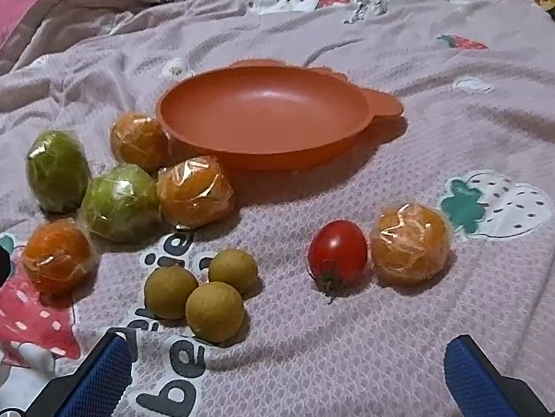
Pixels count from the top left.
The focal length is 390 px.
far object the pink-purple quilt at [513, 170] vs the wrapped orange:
The pink-purple quilt
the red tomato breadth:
2.8 cm
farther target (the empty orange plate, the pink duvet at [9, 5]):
The pink duvet
